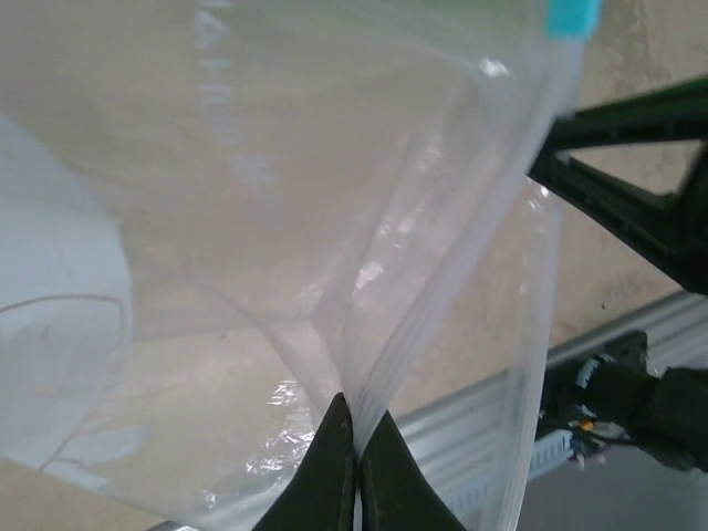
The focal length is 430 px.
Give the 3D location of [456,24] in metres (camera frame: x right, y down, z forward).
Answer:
(0.081, -0.180, 0.323)

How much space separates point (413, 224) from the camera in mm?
353

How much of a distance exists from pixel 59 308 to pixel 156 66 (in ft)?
0.516

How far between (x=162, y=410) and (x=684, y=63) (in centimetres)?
63.5

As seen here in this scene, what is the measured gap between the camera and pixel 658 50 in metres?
0.463

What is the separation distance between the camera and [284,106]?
0.298 meters

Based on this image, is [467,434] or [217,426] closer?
[217,426]

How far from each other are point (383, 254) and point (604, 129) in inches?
8.53

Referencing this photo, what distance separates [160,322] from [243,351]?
0.060m

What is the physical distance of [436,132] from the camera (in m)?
0.341

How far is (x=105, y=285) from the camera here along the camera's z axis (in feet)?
0.869

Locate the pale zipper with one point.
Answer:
[467,250]

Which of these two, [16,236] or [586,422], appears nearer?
[16,236]

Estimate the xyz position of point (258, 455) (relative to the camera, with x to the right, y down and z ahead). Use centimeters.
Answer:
(-6.9, 14.6, 32.6)

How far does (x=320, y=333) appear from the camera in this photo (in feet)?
1.076

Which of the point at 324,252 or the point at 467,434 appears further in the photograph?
the point at 467,434

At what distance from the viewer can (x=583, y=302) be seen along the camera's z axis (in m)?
0.472

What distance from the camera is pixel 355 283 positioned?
0.339m
